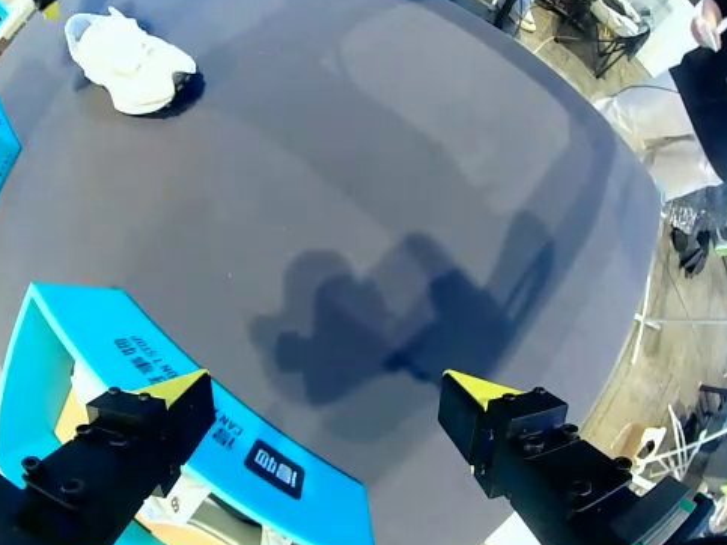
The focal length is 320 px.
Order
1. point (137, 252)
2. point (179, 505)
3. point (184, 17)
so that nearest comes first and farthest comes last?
point (179, 505) → point (137, 252) → point (184, 17)

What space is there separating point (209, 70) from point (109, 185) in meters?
0.206

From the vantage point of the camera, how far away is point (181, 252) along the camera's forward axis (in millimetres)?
306

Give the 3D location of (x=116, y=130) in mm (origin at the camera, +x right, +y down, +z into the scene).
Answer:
(-335, -195, 307)

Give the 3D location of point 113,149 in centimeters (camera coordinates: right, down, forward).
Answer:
(-33.1, -16.3, 30.5)

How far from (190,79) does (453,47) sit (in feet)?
1.219

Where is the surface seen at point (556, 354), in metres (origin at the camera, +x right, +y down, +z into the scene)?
(0.244, 0.104, 0.338)

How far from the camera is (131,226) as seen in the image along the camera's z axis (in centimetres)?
30.2

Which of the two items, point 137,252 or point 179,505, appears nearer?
point 179,505

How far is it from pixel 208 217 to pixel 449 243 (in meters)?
0.262

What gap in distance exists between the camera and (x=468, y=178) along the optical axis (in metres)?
0.342

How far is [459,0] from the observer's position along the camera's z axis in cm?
118.6

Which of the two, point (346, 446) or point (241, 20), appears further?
point (241, 20)

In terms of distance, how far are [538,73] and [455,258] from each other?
13.53 inches

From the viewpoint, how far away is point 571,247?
1.149 ft

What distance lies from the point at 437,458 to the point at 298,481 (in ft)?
0.537

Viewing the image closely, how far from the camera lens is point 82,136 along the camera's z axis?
300 millimetres

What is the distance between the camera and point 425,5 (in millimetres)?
364

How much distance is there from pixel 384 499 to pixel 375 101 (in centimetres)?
46.9

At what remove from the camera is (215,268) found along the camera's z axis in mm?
309

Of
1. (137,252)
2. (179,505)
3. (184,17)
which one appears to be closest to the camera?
(179,505)

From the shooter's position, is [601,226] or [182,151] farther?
[601,226]

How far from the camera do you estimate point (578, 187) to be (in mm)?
359
